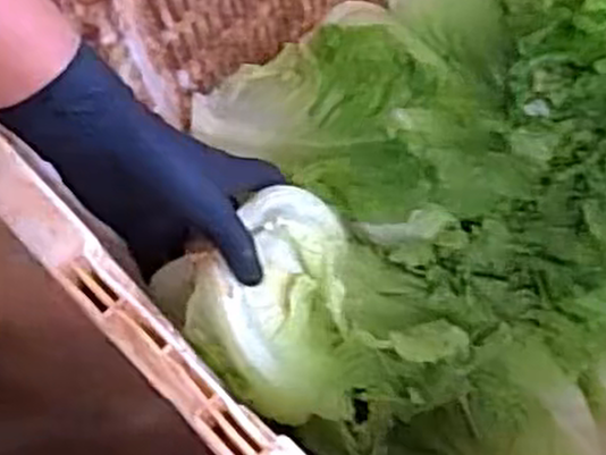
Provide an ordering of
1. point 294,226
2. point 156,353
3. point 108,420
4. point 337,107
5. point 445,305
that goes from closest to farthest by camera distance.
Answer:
point 156,353 < point 294,226 < point 445,305 < point 337,107 < point 108,420

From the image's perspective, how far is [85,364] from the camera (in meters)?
0.737

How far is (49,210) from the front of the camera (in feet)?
1.201

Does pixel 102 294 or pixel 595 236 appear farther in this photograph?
pixel 595 236

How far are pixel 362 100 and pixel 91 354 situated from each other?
1.035ft

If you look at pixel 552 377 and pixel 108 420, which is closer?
pixel 552 377

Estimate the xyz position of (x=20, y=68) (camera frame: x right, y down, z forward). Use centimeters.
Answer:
(-12.0, -6.7, 39.2)

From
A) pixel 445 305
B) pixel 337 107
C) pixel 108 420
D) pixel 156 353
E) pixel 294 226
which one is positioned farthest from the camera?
pixel 108 420

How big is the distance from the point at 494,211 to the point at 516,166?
3.6 cm

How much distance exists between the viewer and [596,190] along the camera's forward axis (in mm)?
609

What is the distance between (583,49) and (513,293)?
0.572 ft

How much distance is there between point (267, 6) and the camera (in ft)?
2.109

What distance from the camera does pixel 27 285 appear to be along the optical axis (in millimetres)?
766

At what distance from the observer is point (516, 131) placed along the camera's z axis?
0.602 m

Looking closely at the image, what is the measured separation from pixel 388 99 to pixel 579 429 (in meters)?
0.266

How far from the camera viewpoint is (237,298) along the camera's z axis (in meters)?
0.476

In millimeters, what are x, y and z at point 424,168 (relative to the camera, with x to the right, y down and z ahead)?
(87, -42, 617)

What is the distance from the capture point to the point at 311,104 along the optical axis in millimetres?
643

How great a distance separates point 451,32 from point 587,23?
0.117 m

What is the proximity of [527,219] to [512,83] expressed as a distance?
9.9cm

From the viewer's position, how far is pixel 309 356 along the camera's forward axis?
0.505 m

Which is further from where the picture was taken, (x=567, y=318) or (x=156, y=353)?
(x=567, y=318)

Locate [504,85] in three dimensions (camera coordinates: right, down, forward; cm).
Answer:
(14.2, -10.0, 61.0)
